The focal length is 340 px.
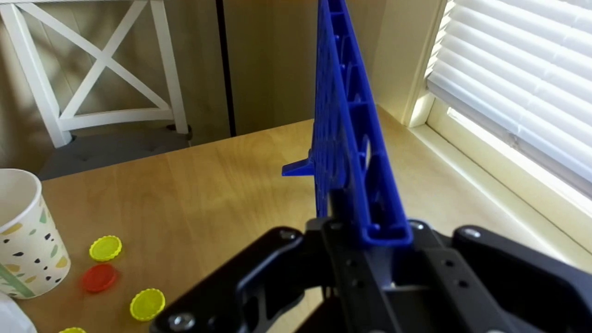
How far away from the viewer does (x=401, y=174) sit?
526 mm

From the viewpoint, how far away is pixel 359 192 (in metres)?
0.123

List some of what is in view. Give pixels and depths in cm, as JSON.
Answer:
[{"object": "blue grid", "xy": [344, 120], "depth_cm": 14.7}]

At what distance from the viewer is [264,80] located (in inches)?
50.23

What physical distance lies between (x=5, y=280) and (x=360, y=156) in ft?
1.179

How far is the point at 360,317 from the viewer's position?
0.243ft

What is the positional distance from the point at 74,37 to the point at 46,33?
122 millimetres

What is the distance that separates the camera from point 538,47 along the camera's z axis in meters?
0.439

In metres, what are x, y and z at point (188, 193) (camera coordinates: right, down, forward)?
(-0.151, 0.035, 0.468)

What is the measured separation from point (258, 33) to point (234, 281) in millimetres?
1171

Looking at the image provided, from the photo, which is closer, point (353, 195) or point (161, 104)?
point (353, 195)

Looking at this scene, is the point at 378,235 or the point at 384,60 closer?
the point at 378,235

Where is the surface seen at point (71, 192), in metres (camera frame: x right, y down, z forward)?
(-0.304, 0.032, 0.454)

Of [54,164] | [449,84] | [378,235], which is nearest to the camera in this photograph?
[378,235]

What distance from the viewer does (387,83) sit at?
2.190 ft

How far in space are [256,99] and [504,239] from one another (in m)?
1.264

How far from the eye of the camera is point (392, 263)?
0.356 feet

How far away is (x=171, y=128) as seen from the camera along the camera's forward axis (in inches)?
41.55
